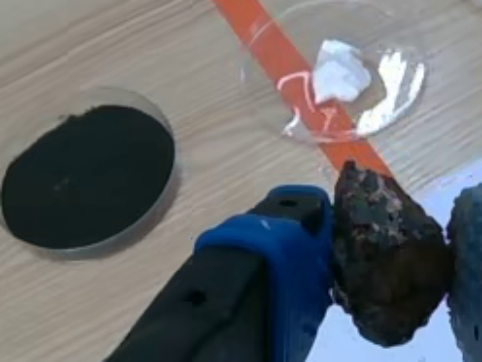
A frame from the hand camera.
If both were moved onto an empty tray, which would take up less of its surface, the mineral at 385,265 or the iron filings at 88,170?

The mineral.

A slot cut to match the width of the mineral at 385,265 is used for the iron filings at 88,170. Is the slot too narrow or too wide for it?

Too narrow.

From the camera's viewpoint, on which side of the iron filings at 88,170 is the mineral at 385,265 not located: right or left?

Left.

With y measured downward from the top of the image, whose center has the higher y number, the mineral at 385,265 or the iron filings at 88,170?

The mineral.

If you convert top-origin pixel y to y-up coordinates using y' = height - y, which has the smaller y', the mineral at 385,265 or the iron filings at 88,170?

The mineral.

If a detector's box for the iron filings at 88,170 landed squarely on the mineral at 385,265, is the box displaced to the left or right of where it belongs?

Right.

